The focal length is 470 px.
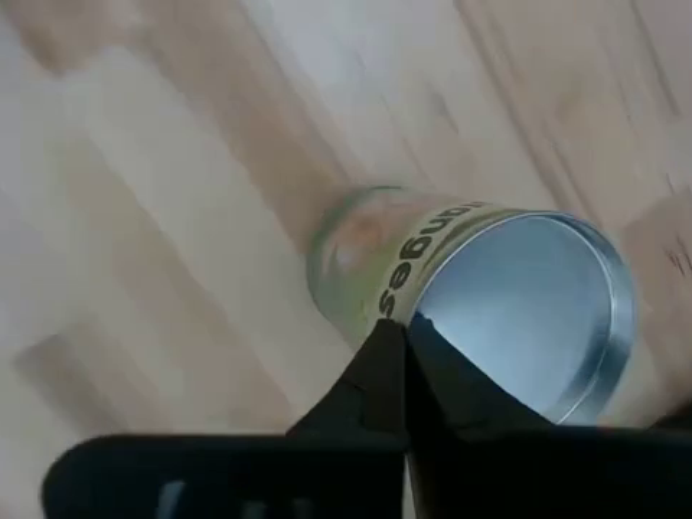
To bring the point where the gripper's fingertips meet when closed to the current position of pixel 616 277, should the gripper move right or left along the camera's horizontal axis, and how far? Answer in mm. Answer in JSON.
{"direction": "right", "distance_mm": 65}

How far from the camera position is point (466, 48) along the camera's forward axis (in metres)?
0.20

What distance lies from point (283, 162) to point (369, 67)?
0.179 ft

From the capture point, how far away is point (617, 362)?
0.445ft

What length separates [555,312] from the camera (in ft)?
0.43

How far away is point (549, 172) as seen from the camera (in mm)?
215

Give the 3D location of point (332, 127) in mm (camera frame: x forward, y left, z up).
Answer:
(200, 6, 57)

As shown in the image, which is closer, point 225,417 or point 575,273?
point 575,273

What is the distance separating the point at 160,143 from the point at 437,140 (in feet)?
0.39

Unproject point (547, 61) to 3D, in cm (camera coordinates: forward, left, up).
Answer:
(20.6, -9.0, 8.8)

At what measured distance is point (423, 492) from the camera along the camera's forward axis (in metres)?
0.08

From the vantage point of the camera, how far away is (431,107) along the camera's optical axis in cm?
20.4

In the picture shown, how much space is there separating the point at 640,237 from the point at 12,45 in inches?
11.28

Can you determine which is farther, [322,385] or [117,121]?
[322,385]

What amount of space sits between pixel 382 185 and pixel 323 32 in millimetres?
68

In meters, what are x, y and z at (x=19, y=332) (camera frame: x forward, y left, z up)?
(0.199, 0.140, -0.031)

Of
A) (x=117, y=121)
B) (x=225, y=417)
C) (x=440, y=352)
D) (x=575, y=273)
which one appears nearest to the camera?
(x=440, y=352)

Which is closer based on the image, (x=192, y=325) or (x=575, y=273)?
(x=575, y=273)

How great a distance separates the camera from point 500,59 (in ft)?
0.67

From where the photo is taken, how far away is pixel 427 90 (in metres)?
0.20

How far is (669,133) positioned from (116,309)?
0.878ft

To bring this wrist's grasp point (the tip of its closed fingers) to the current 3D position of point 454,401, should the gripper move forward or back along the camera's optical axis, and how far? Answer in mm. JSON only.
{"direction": "back", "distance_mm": 42}

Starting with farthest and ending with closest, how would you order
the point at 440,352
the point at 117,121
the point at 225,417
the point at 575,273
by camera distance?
the point at 225,417, the point at 117,121, the point at 575,273, the point at 440,352

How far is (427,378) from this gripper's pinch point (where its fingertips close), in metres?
0.03

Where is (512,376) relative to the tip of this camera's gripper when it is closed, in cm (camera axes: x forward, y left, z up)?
(2.5, -3.6, -1.5)

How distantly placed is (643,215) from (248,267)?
0.626 ft

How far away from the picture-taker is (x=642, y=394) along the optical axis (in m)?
0.24
